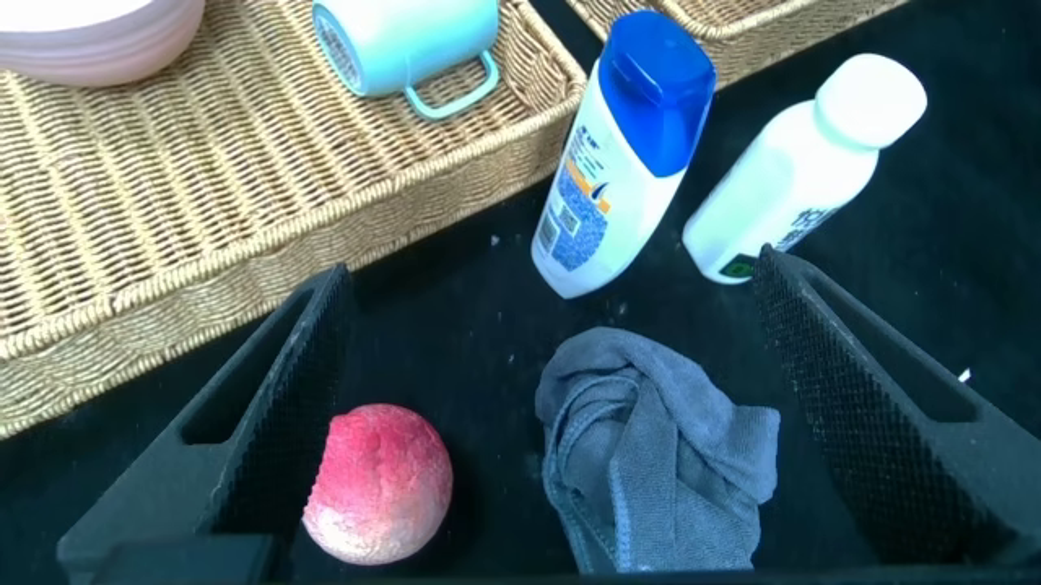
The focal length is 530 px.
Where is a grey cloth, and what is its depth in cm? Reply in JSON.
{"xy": [659, 465], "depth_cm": 22.2}
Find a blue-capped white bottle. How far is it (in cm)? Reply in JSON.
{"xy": [641, 116], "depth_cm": 19.7}
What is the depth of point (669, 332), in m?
0.326
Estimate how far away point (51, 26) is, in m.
0.262
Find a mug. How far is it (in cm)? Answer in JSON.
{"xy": [392, 41], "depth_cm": 30.8}
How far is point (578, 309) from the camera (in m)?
0.323
